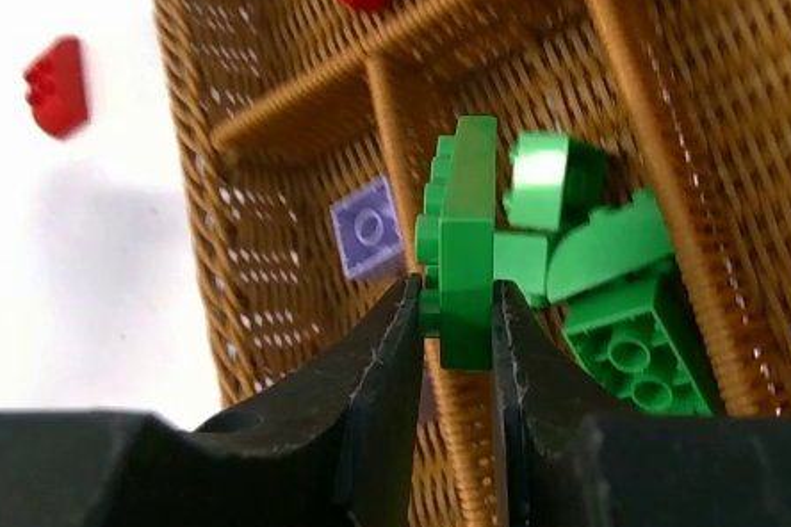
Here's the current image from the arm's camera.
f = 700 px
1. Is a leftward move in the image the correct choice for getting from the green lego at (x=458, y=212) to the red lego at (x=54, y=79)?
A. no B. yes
B.
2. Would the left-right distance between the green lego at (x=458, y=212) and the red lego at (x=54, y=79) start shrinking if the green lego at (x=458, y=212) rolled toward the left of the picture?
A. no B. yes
B.
